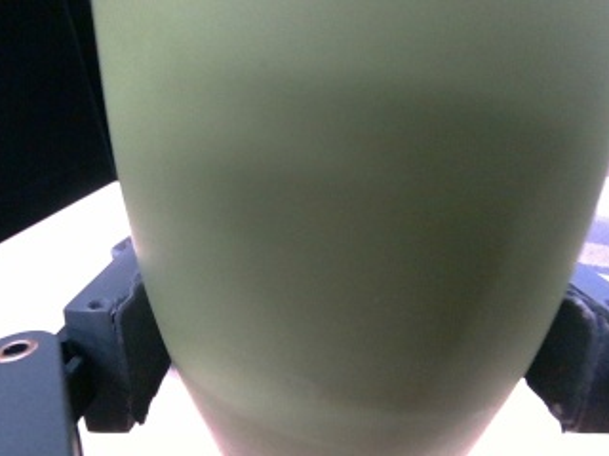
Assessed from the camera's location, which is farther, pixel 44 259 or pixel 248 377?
pixel 44 259

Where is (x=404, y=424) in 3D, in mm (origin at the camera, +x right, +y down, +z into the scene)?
(15, 30, 64)

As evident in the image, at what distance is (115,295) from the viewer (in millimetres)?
71

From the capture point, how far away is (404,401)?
0.060 m

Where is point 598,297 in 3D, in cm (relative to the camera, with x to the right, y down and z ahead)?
(5.0, 1.2, 7.0)

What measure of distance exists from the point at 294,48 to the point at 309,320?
3.2cm

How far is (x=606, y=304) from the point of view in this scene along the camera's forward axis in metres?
0.068

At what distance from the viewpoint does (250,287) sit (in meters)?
0.052

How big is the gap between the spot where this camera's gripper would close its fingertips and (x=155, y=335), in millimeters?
51

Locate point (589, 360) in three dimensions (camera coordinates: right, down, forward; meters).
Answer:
(0.047, 0.022, 0.069)

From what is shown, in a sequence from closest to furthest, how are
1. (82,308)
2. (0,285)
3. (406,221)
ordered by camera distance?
(406,221)
(82,308)
(0,285)

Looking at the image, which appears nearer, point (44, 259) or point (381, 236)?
point (381, 236)

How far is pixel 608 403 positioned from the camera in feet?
0.234

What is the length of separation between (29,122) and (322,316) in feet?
4.560

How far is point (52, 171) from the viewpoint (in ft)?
4.125

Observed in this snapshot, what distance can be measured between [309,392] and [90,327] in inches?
1.48

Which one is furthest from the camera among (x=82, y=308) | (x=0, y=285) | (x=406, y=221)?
(x=0, y=285)

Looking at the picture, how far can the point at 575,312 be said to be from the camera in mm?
71

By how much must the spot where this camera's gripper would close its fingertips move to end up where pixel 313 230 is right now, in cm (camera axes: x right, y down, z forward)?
(-0.7, -0.6, -6.6)

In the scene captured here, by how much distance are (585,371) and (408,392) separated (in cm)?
3.4

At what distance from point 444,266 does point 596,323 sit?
0.038 m

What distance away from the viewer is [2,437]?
4.8cm

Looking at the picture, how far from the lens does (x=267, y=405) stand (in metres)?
0.063

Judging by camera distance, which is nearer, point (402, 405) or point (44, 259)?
point (402, 405)

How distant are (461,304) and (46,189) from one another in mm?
1456

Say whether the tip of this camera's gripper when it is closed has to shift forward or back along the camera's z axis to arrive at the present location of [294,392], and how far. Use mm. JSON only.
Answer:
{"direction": "back", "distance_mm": 52}

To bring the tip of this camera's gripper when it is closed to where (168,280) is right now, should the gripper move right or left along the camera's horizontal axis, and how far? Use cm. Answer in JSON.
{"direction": "left", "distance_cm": 2.7}
